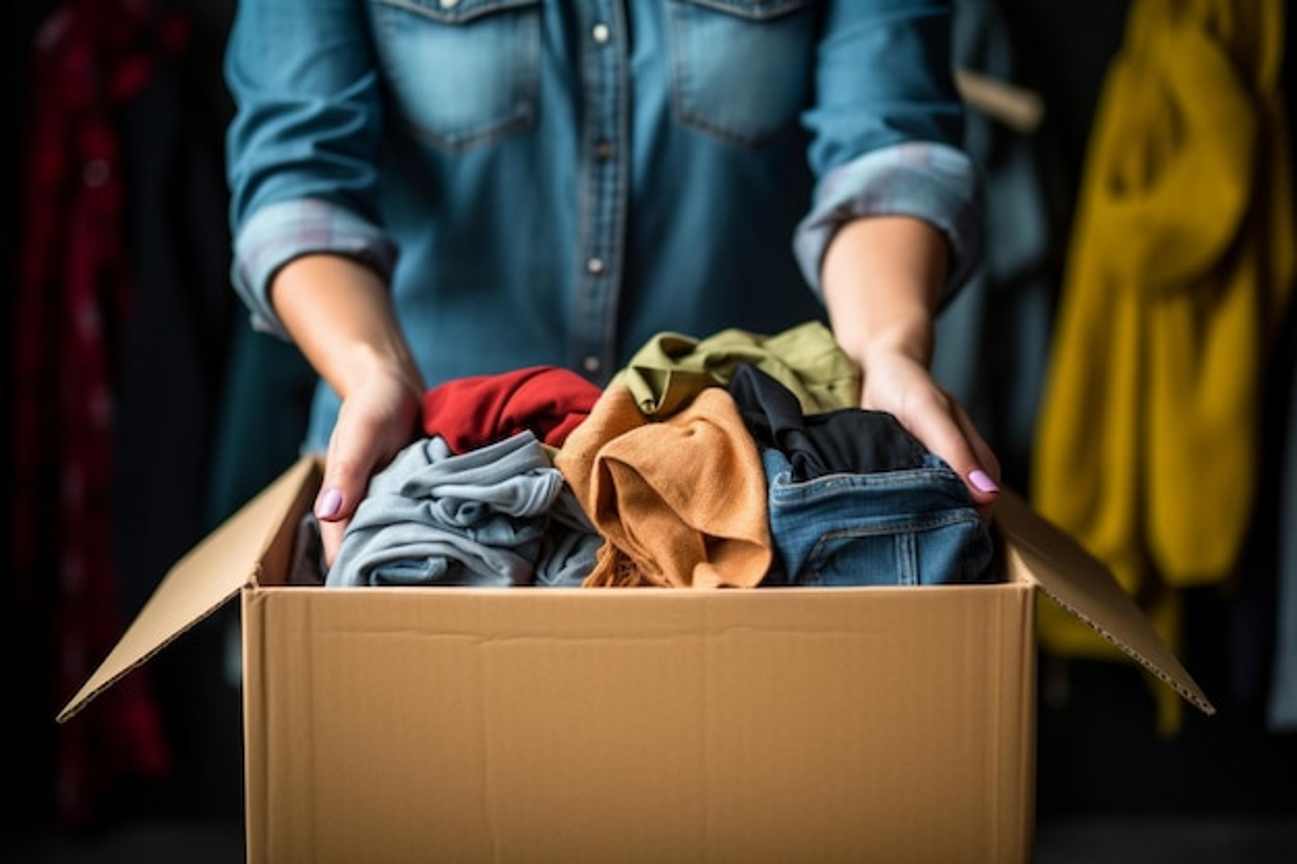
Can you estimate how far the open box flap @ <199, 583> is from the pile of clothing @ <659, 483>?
roughly 0.9ft
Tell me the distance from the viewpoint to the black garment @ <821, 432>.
roughly 4.2ft
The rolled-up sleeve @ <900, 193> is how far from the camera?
roughly 5.3ft
